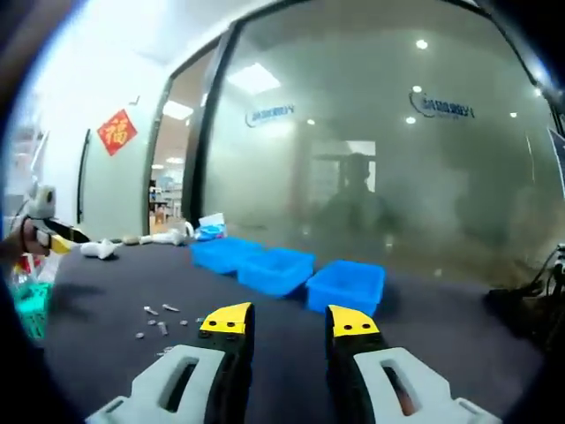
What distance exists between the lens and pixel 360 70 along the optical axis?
0.474 metres

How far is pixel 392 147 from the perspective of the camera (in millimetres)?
463

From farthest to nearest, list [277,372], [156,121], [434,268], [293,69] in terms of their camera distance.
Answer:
[156,121] > [293,69] > [434,268] > [277,372]

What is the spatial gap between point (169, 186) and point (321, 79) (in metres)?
1.555

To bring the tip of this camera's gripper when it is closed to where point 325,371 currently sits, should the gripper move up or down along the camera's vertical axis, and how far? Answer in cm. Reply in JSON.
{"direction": "down", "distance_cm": 11.0}

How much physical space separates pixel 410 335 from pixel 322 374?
5.87 inches

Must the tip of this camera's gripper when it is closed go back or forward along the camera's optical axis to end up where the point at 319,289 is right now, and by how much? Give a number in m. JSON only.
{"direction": "forward", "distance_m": 0.146}

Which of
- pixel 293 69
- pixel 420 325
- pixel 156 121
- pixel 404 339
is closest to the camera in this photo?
pixel 404 339

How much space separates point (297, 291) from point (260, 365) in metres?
0.210

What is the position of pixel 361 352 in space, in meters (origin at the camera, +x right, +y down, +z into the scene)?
(0.028, 0.054, 0.057)

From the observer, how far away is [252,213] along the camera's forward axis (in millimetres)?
722

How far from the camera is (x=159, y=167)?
1.357 metres

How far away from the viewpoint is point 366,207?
51.4 cm

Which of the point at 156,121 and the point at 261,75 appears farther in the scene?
the point at 156,121

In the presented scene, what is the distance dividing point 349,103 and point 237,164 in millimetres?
510

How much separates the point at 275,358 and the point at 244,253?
0.324 metres

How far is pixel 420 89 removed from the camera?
38.5 cm

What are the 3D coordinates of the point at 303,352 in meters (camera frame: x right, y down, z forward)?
(0.014, 0.161, 0.183)

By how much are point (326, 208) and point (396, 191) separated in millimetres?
224

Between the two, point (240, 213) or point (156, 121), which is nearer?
point (240, 213)

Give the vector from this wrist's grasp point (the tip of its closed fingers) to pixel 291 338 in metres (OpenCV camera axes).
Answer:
(-0.011, 0.103, 0.081)

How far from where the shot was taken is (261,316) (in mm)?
257

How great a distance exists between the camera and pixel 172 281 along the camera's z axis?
0.319 metres

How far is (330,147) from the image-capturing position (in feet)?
1.828

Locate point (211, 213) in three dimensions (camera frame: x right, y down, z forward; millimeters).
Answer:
(-390, -23, 857)

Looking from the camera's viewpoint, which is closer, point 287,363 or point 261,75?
point 287,363

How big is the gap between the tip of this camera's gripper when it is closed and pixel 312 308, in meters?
0.188
